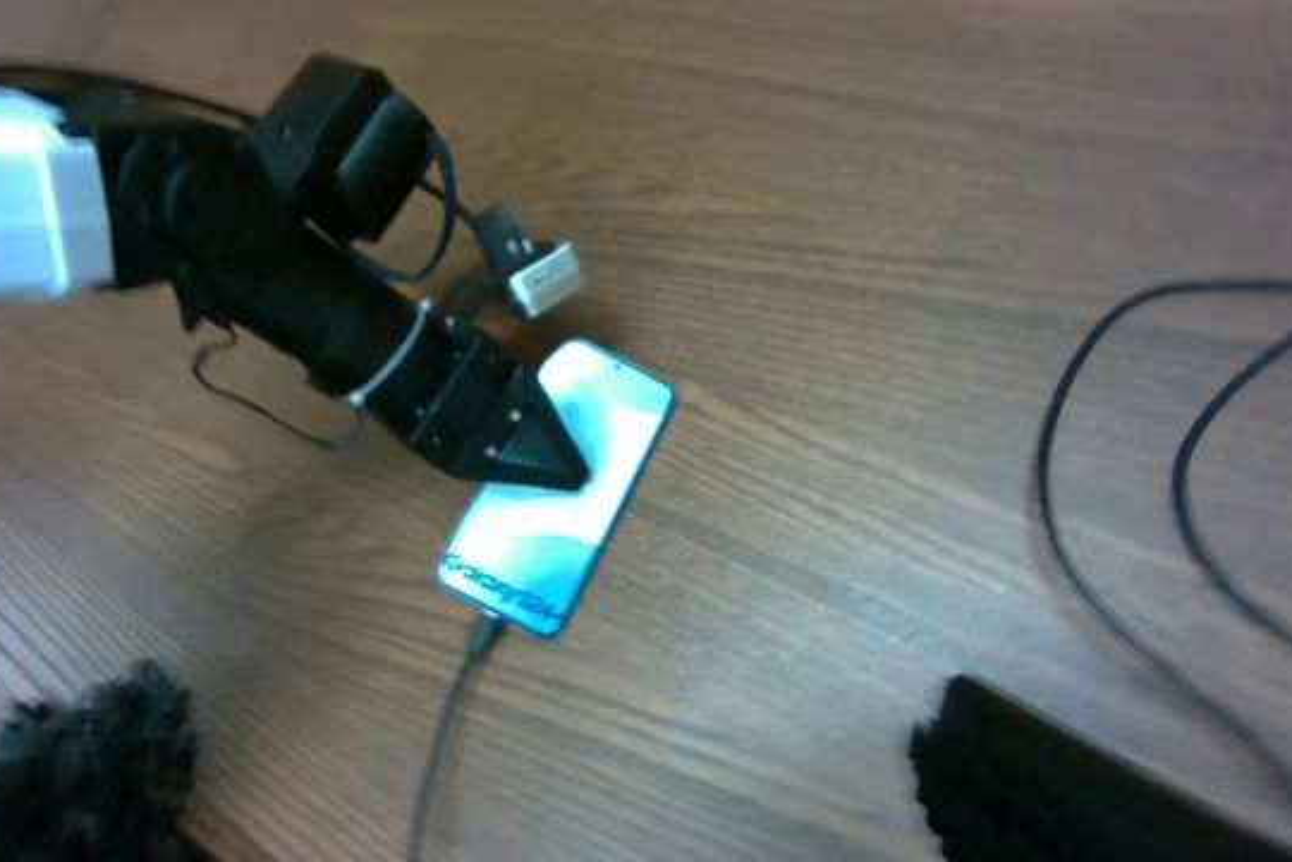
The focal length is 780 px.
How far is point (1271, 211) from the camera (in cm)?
38.3
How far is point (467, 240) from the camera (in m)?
0.535
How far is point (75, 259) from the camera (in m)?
0.252
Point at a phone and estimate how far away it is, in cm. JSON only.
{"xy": [534, 530], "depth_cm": 44.3}
